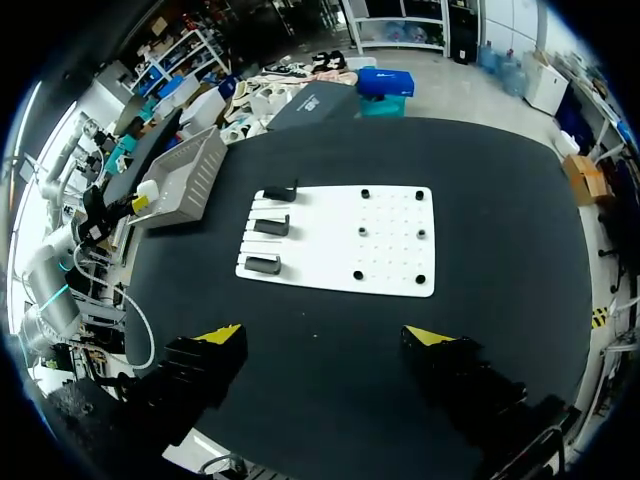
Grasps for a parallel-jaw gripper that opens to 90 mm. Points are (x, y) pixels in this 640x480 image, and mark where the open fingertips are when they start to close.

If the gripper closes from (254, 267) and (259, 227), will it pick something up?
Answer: No

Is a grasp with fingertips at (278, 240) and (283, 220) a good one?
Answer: Yes

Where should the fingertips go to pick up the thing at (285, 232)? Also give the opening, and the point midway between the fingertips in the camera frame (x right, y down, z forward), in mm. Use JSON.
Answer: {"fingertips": [[275, 243], [280, 218]], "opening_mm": 41, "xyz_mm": [-72, -32, 320]}

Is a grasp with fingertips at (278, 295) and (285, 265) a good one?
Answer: No

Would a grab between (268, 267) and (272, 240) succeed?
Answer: No

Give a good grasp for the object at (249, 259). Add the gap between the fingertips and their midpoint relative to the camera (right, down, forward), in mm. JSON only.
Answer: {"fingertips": [[267, 281], [272, 253]], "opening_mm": 43, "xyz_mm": [-81, 24, 306]}

